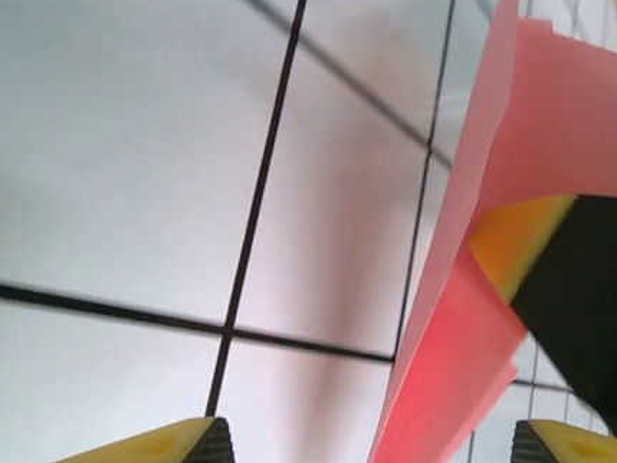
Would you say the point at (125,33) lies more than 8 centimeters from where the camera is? Yes.
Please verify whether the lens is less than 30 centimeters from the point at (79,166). Yes.
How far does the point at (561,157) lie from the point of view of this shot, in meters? Approximately 0.18 meters.
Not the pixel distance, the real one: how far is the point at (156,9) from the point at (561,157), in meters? Approximately 0.13 meters.
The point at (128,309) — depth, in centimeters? Approximately 15 centimeters.
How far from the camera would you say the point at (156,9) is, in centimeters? Approximately 15 centimeters.
